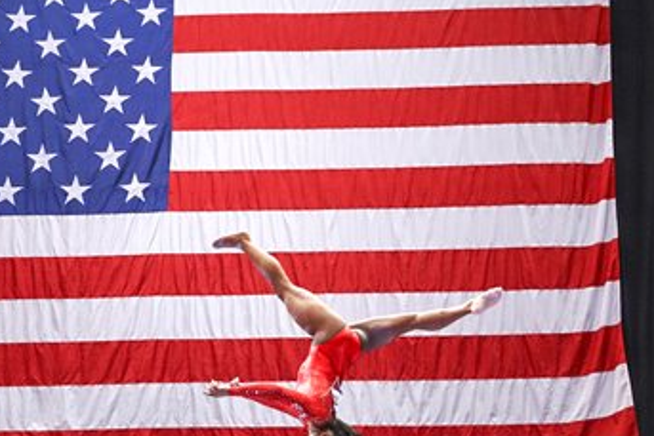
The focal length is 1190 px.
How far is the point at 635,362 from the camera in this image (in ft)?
26.7

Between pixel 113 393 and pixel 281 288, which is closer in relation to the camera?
pixel 281 288

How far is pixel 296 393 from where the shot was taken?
5855mm

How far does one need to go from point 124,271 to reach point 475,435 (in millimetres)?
2640

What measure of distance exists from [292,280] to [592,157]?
2.25 meters

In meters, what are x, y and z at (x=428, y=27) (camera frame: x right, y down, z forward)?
(0.72, -1.36, 8.48)

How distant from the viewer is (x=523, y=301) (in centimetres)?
810

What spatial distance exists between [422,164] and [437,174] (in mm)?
125

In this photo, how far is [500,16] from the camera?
8482 mm

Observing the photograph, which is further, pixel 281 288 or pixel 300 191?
pixel 300 191

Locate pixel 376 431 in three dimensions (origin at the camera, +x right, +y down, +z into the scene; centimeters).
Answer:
(33, 143, 793)

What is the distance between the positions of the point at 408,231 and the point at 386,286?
42 cm

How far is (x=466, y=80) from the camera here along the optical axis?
8391 mm

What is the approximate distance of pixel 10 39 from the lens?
28.2 feet

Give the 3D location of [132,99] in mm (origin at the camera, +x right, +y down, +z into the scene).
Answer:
(-1388, -844, 8450)

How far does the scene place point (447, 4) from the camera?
8.51 meters

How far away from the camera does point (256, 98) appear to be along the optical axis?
8382 mm

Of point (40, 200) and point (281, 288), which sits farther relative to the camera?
point (40, 200)

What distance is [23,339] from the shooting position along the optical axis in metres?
8.12

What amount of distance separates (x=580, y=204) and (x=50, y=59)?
391cm

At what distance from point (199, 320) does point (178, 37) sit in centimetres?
206
